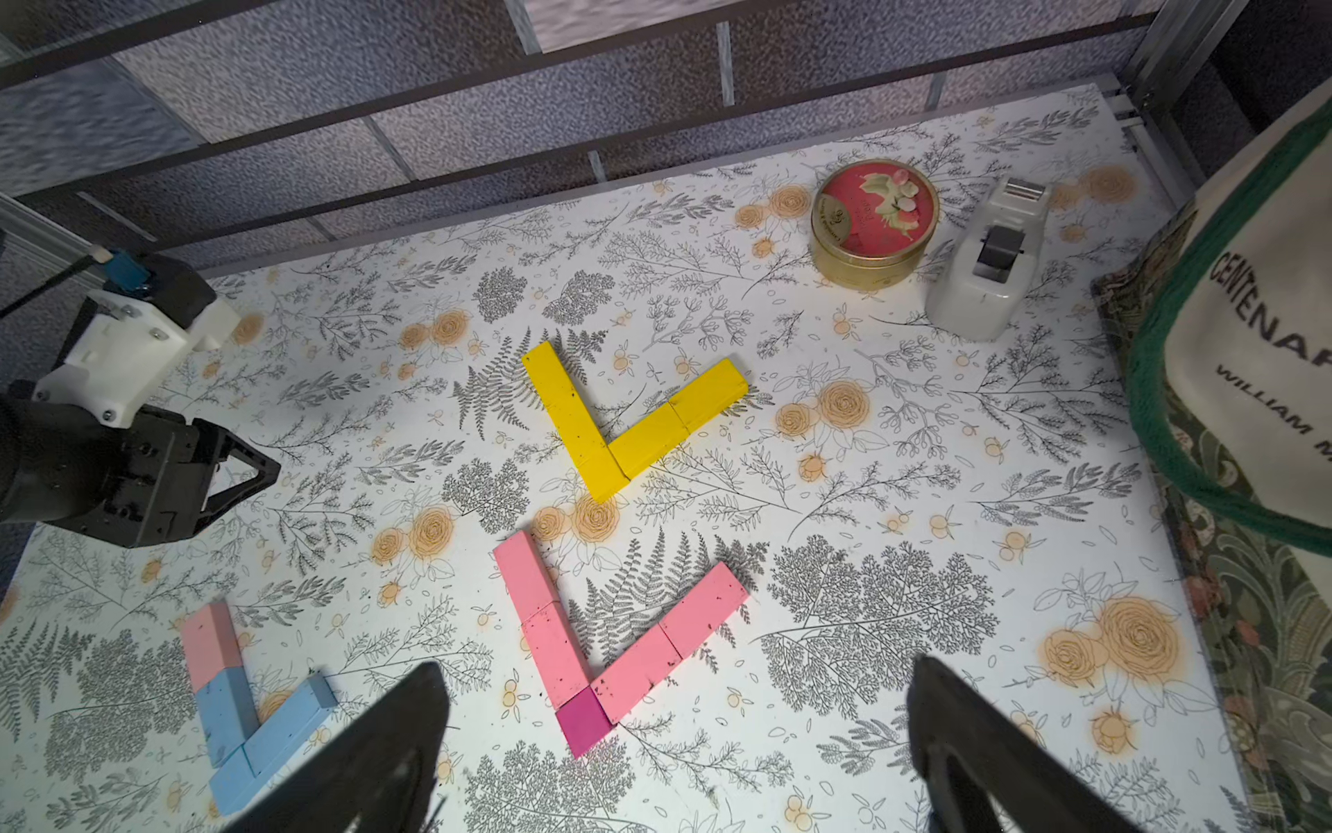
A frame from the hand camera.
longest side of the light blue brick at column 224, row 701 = 5.7 centimeters
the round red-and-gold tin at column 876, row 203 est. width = 9.6 centimeters
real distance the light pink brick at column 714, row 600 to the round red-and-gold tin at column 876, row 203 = 32.6 centimeters
